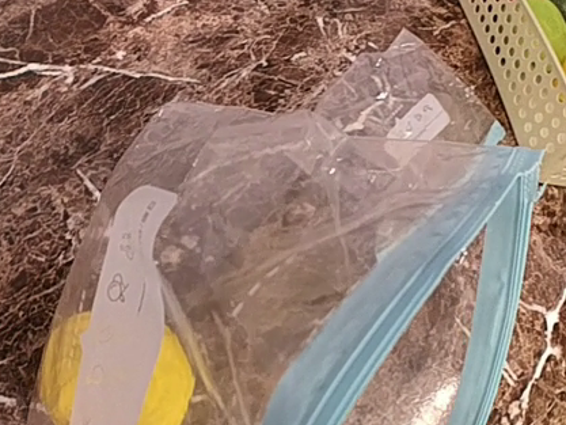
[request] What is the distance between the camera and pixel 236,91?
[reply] Approx. 32.7 centimetres.
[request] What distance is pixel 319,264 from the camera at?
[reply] Approx. 28.4 centimetres.
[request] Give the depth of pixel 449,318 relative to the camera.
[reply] Approx. 29.2 centimetres.
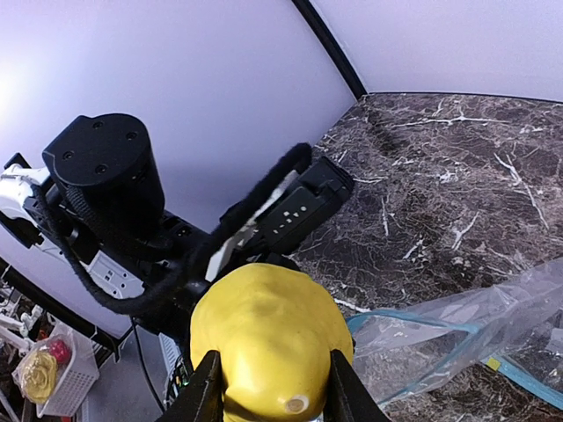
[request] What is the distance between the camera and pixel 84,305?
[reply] Approx. 63.8 centimetres.
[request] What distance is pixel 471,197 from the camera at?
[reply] Approx. 37.7 centimetres.
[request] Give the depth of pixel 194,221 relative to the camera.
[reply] Approx. 72.0 centimetres.
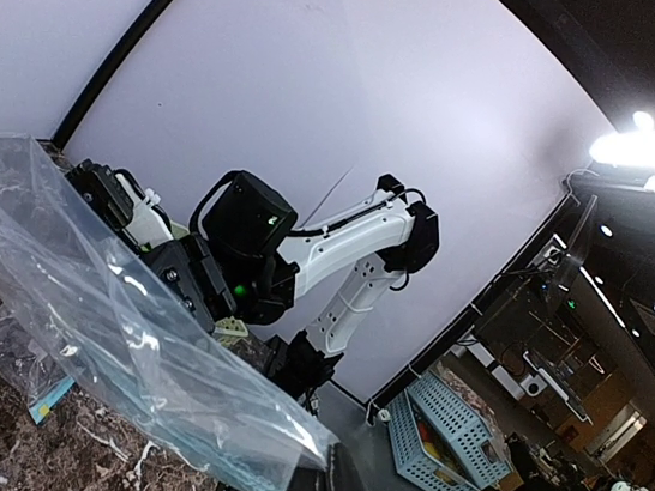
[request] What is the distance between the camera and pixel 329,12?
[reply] Approx. 80.1 centimetres.
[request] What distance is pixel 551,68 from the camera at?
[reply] Approx. 78.7 centimetres.
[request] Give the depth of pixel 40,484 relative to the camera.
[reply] Approx. 26.9 centimetres.
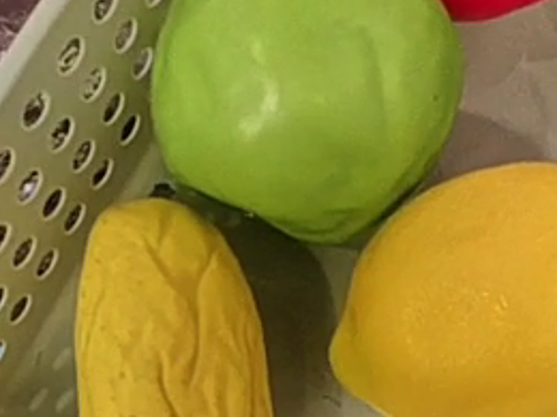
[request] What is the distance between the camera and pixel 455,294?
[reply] Approx. 15.3 centimetres.
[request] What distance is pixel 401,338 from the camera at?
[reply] Approx. 15.6 centimetres.
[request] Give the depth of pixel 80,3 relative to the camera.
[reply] Approx. 15.3 centimetres.
